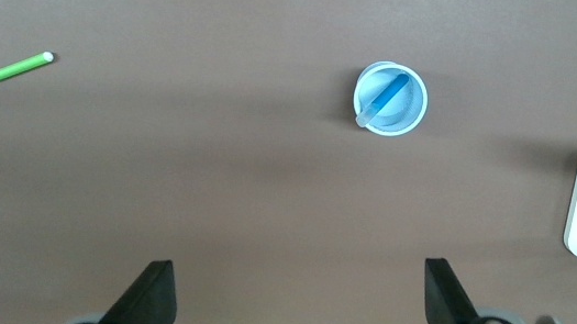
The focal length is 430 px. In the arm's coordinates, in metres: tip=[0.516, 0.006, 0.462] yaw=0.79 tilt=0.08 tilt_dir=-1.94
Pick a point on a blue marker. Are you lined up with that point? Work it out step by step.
Blue marker: at (367, 114)
Going straight down, the gripper lands at: (340, 105)
Gap right in the picture ≈ 0.037 m
Gap up in the picture ≈ 0.001 m
Picture right, in the arm's axes = (cos(yaw), sin(yaw)) = (cos(0.79), sin(0.79)) = (0.704, 0.710)
Picture up, in the arm's axes = (-sin(yaw), cos(yaw)) = (-0.710, 0.704)
Move = gap right * picture right + gap up * picture up = 0.037 * (0.704, 0.710) + 0.001 * (-0.710, 0.704) = (0.025, 0.027) m
Goal = tip + move = (0.516, 0.006) + (0.025, 0.027) = (0.541, 0.033) m
Distance to move = sqrt(0.025^2 + 0.027^2) = 0.037 m
Lined up (within 0.02 m)? 0.037 >= 0.02, so no
